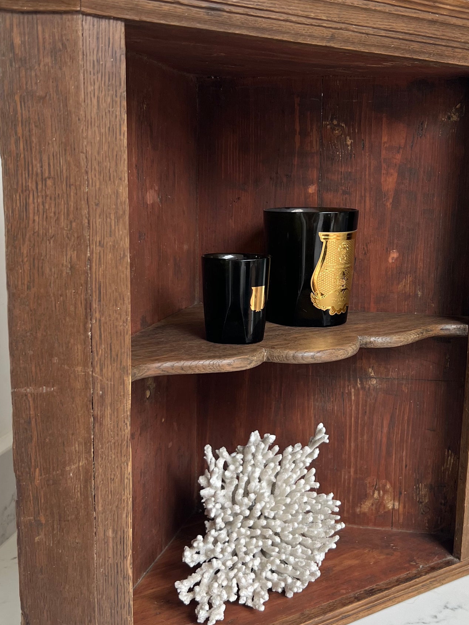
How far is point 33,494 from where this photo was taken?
2.04 feet

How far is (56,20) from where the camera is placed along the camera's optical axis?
21.9 inches

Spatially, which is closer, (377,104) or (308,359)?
(308,359)

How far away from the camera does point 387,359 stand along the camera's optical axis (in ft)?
3.17

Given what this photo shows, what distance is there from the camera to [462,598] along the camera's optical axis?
0.85 m

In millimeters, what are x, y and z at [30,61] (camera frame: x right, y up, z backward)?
(-152, 187, -563)

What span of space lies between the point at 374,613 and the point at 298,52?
0.59 meters

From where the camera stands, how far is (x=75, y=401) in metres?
0.61

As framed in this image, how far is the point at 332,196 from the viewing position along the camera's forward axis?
0.94 metres

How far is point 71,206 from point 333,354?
298mm

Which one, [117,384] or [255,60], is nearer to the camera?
[117,384]

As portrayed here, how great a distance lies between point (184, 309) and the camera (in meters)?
0.95

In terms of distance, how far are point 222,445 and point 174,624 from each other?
285 mm

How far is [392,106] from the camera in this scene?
0.91 metres

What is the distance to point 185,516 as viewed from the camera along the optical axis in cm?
101

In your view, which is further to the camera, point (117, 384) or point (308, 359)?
point (308, 359)

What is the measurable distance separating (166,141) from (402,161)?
29cm

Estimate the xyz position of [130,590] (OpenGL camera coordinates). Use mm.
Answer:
(-89, -240, -657)

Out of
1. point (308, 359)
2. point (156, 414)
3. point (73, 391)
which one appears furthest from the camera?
point (156, 414)

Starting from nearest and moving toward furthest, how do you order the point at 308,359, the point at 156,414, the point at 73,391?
the point at 73,391
the point at 308,359
the point at 156,414

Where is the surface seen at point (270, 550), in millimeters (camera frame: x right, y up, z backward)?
(40, -260, -825)

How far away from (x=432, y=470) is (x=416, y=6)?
1.85 ft

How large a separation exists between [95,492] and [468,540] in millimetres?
508
